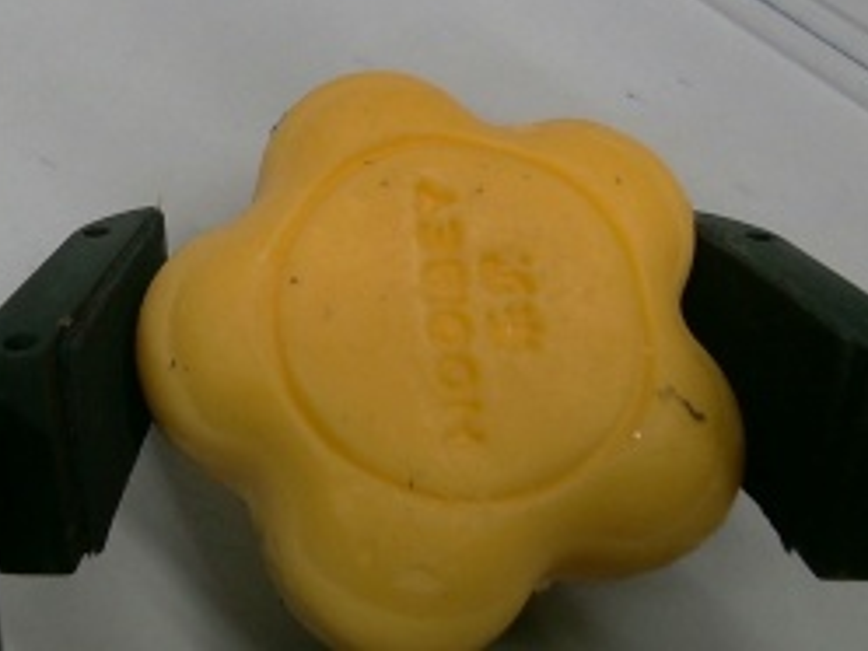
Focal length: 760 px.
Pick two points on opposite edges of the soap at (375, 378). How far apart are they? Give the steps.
Actual span ≈ 5.0 cm
Edges: (199, 462), (690, 231)
Span in the image = √((690 − 199)² + (462 − 231)²) = 543 px
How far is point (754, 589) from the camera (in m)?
0.098
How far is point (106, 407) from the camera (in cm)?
7.2
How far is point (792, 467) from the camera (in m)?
0.072
